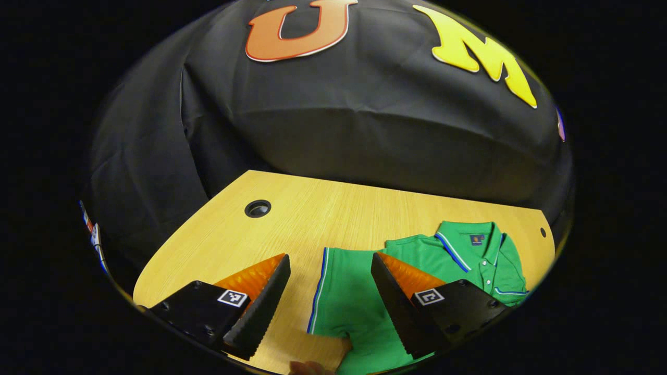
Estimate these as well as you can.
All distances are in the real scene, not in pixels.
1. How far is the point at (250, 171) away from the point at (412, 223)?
16.9 inches.
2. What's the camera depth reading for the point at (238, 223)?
10.1 inches.
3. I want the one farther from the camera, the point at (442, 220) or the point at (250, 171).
The point at (250, 171).
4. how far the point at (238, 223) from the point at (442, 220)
15.3 inches.
